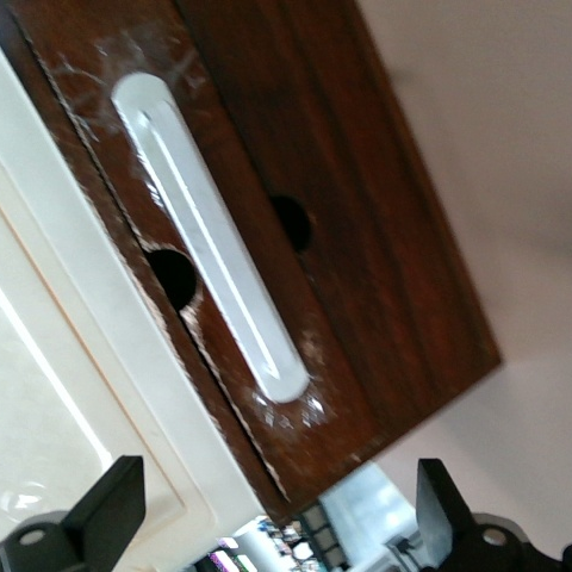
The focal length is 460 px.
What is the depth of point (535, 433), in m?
0.390
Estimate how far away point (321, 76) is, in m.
0.297
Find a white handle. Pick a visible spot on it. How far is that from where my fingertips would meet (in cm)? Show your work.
Where the fingertips would meet: pixel (277, 440), depth ≈ 16.3 cm
White handle: pixel (150, 116), depth ≈ 25.1 cm
Forward = object depth - fingertip depth = 25.1 - 16.3 = 8.8 cm
Right of the fingertips ≈ -7.6 cm
Down from the fingertips ≈ -14.9 cm
Total distance = √(forward² + right² + down²) = √(8.8² + (-7.6)² + (-14.9)²) = 18.9 cm
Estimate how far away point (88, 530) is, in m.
0.110
